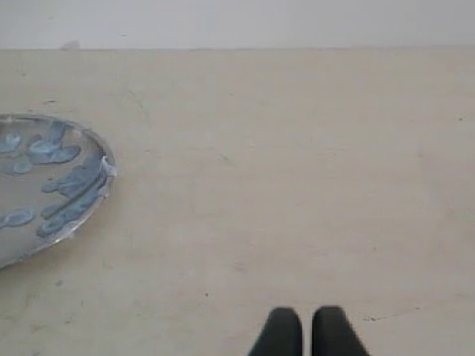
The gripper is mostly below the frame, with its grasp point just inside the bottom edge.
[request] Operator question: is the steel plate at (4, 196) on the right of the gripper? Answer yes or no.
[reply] no
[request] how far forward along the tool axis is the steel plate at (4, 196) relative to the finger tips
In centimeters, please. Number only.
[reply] 31.2
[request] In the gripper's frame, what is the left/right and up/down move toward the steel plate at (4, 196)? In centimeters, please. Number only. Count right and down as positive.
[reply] (-21.7, 8.9)
